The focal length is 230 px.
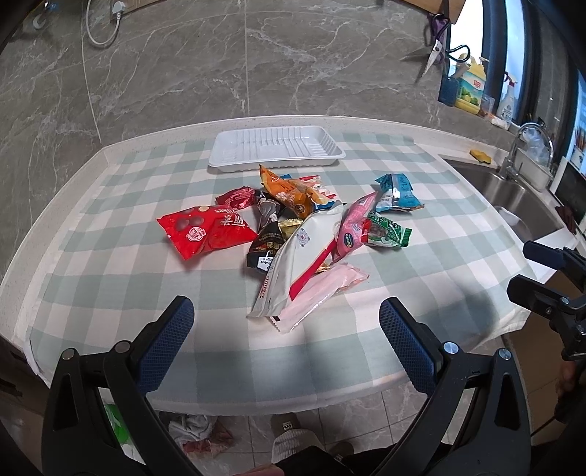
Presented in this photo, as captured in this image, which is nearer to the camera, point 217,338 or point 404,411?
point 217,338

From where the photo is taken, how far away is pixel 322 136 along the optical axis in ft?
1.784

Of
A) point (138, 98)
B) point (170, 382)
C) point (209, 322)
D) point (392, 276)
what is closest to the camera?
point (170, 382)

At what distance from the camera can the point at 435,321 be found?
0.692ft

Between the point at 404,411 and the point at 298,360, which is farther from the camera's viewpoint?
the point at 404,411

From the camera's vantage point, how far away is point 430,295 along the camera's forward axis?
0.237 metres

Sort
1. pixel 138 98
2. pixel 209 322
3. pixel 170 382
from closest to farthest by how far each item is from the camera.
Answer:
pixel 170 382 → pixel 209 322 → pixel 138 98

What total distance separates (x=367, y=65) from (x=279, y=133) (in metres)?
0.325

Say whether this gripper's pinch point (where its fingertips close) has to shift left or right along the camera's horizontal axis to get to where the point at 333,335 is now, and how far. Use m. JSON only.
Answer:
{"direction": "right", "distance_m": 0.046}

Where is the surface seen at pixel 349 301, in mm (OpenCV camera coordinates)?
(69, 70, 237)

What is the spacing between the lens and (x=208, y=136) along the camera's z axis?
0.554 metres

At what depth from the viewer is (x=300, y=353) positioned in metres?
0.196

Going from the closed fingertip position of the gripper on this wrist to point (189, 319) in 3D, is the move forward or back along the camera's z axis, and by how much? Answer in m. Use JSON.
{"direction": "back", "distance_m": 0.031}

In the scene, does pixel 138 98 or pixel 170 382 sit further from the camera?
pixel 138 98

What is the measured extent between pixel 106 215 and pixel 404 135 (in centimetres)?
83.7

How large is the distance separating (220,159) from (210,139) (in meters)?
0.152

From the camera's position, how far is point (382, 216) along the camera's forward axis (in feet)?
1.142

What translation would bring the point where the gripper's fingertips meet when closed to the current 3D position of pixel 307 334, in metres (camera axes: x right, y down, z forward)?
(0.020, 0.061, 0.080)

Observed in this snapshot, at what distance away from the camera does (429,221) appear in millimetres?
341

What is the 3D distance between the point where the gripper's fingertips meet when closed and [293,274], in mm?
87

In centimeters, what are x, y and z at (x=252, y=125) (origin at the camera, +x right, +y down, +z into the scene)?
(-9.3, -29.7, 55.6)

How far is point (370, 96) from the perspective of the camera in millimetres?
538

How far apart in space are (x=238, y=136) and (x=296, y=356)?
535 mm

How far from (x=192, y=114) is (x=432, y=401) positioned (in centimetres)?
67.0

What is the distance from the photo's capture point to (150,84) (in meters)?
0.420

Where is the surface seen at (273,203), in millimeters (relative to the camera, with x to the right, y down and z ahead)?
(-18, -44, 294)

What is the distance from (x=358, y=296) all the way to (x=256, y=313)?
11.4 cm
